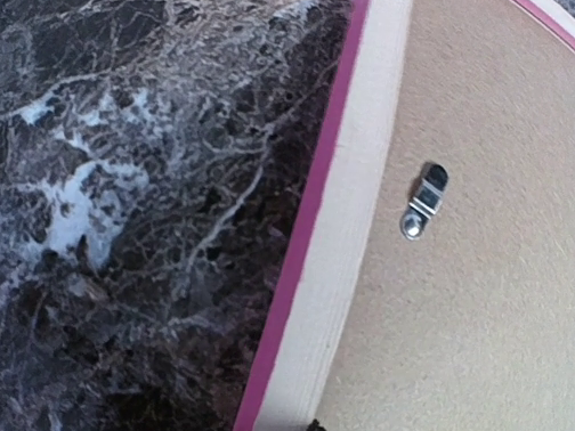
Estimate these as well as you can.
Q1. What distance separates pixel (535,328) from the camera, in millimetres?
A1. 123

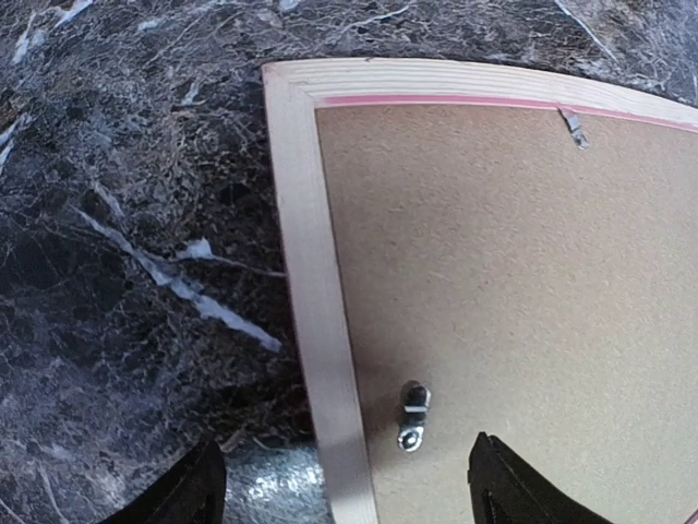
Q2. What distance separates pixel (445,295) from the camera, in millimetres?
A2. 124

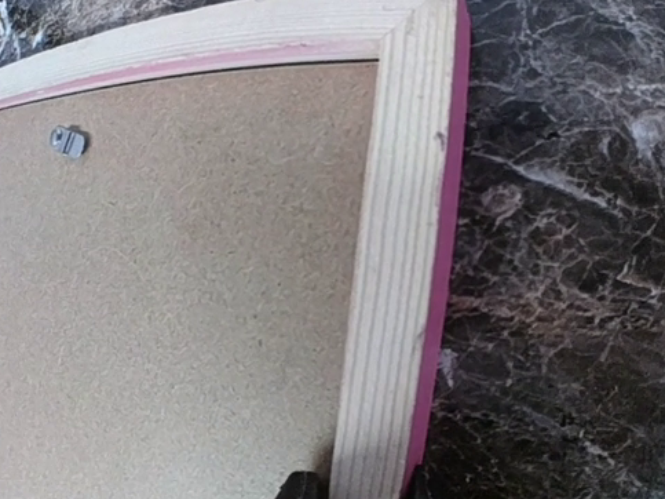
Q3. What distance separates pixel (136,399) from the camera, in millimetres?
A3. 122

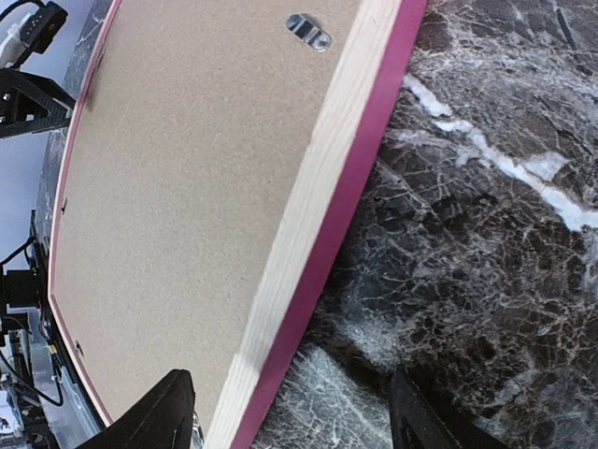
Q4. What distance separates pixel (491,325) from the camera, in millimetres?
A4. 80

